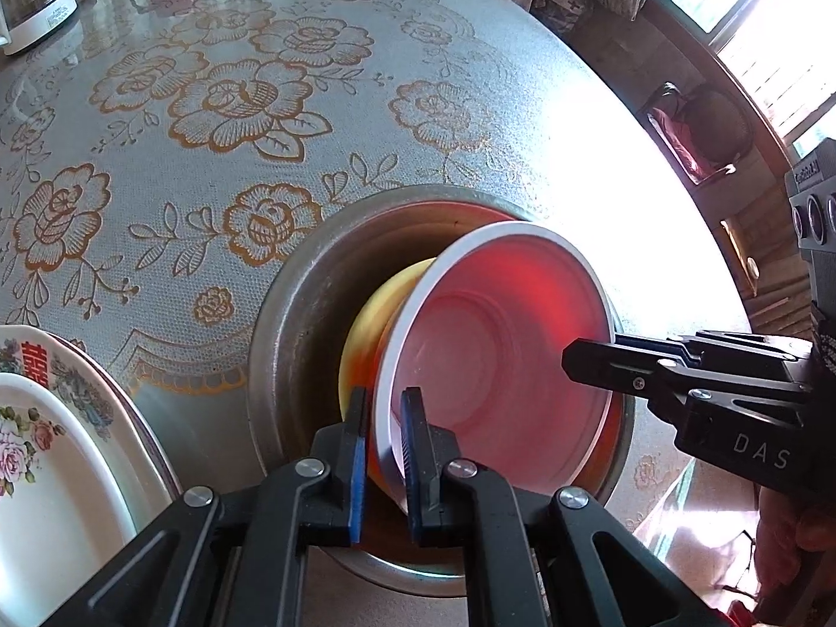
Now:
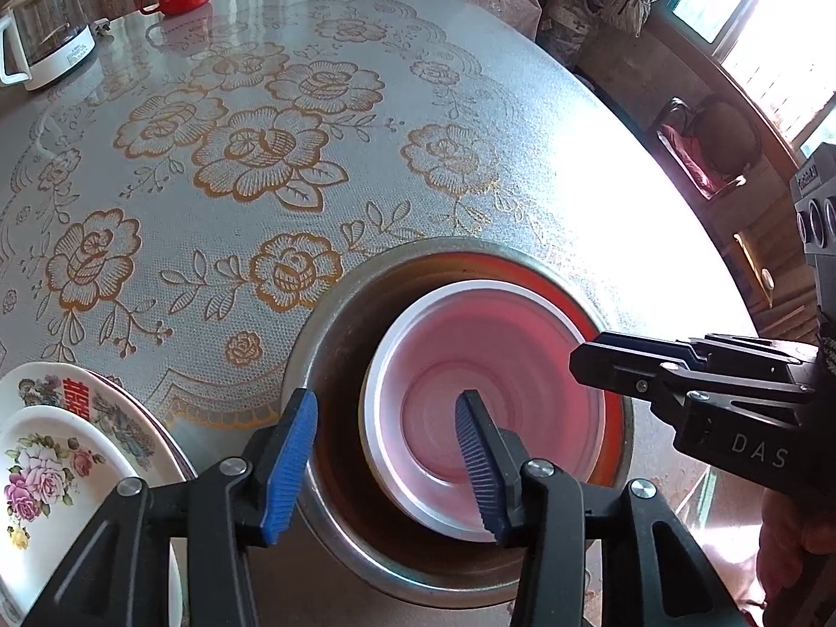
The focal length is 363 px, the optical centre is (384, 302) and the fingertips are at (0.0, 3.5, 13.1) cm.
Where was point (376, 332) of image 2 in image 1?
[359, 283]
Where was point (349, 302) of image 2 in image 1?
[328, 251]
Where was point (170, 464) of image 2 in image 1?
[129, 434]
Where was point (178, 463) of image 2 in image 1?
[138, 432]
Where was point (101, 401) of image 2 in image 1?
[59, 365]
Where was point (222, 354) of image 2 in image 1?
[191, 313]
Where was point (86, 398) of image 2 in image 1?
[44, 362]
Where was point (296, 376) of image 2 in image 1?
[267, 334]
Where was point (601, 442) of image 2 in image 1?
[605, 415]
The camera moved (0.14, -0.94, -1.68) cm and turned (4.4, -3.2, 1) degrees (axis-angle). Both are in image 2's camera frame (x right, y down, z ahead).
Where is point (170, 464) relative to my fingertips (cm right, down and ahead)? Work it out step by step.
In image 1: (129, 434)
Lens distortion: too large to triangulate
Depth ≈ 12.5 cm
Right of the camera ≈ -9.3 cm
Down from the camera ≈ 7.0 cm
From the fingertips = (right, down, depth) - fingertips = (-9.3, 7.0, 12.5) - (0.0, 3.5, 13.1) = (-9.3, 3.5, -0.6) cm
Between the fingers? no
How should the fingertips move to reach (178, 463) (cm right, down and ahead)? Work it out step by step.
In image 1: (138, 432)
Lens distortion: too large to triangulate
Depth ≈ 12.9 cm
Right of the camera ≈ -9.0 cm
Down from the camera ≈ 7.1 cm
From the fingertips = (right, down, depth) - fingertips = (-9.0, 7.1, 12.9) - (0.0, 3.5, 13.1) = (-9.0, 3.6, -0.2) cm
Between the fingers? no
